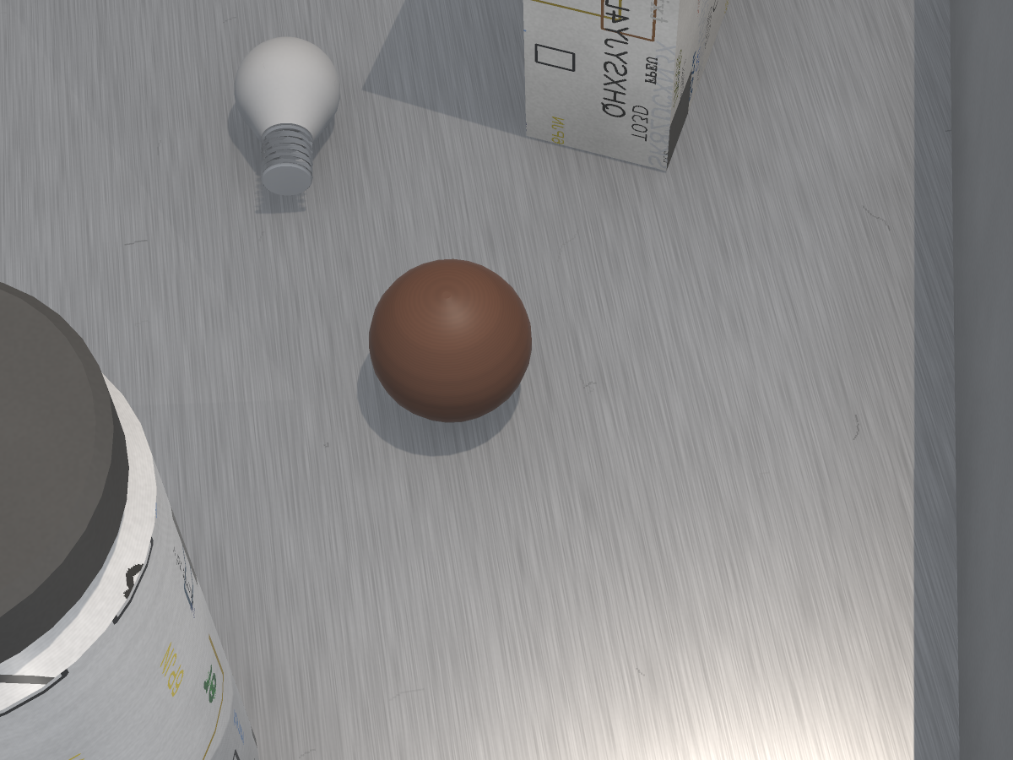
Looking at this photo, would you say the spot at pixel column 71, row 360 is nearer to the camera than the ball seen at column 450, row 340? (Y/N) Y.
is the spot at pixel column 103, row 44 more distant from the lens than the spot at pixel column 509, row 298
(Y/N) Y.
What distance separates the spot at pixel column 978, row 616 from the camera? 36.7 cm from the camera.
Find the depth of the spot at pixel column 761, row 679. About 38.5 cm from the camera.
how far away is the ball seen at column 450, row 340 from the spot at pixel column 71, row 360 I'd say 13.6 cm.
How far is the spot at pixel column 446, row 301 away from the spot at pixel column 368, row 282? roughly 4.9 cm
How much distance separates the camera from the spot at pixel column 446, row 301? Its depth is about 39.3 cm.
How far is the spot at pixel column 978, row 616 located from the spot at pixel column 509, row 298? That's roughly 11.4 cm.
